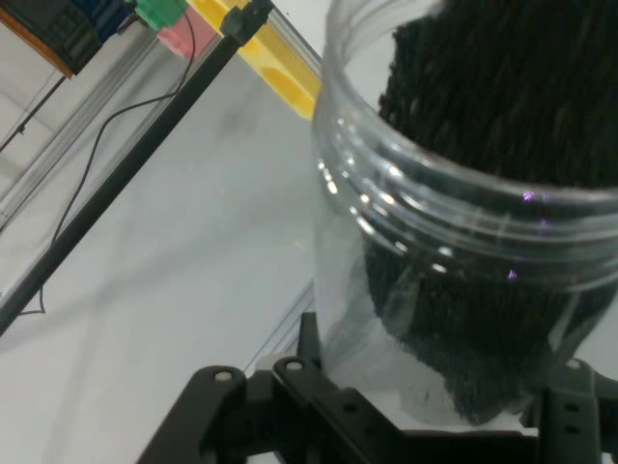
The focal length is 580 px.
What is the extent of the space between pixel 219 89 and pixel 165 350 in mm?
1057

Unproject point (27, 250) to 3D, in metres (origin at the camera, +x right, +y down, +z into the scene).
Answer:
(-1.264, 0.087, 2.646)

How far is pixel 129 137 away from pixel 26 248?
0.686 metres

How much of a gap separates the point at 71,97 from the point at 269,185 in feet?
9.398

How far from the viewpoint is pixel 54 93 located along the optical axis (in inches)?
146.62

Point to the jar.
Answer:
(463, 222)

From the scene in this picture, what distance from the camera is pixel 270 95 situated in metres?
1.717

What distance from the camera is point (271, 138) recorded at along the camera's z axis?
5.064 ft

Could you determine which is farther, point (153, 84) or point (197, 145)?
point (153, 84)

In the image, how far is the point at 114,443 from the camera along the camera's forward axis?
118.1 cm

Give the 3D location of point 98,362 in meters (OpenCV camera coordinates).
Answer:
(-0.509, 0.318, 1.420)

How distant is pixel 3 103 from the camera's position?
3.660 m

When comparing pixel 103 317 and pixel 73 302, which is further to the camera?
pixel 73 302

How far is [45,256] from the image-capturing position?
676 mm

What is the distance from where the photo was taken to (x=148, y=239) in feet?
5.447

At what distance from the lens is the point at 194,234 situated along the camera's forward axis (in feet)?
4.933

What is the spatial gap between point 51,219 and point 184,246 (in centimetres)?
149.0

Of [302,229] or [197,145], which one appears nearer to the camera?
[302,229]
